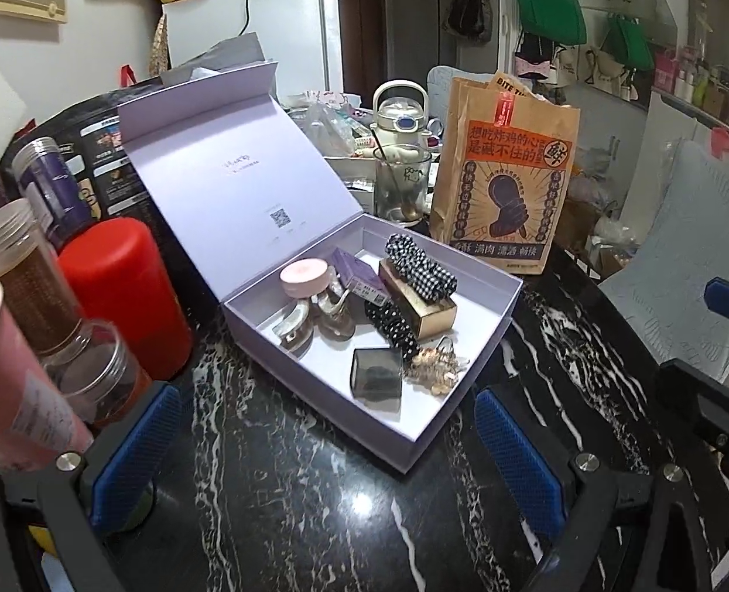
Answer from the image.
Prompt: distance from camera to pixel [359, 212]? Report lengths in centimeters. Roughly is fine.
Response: 45 cm

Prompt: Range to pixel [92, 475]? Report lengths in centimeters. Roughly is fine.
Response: 6 cm

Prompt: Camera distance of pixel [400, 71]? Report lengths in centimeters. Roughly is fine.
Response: 317 cm

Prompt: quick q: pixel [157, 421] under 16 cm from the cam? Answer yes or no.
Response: yes

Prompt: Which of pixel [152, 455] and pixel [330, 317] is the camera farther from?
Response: pixel [330, 317]

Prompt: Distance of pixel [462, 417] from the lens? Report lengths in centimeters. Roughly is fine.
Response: 31 cm

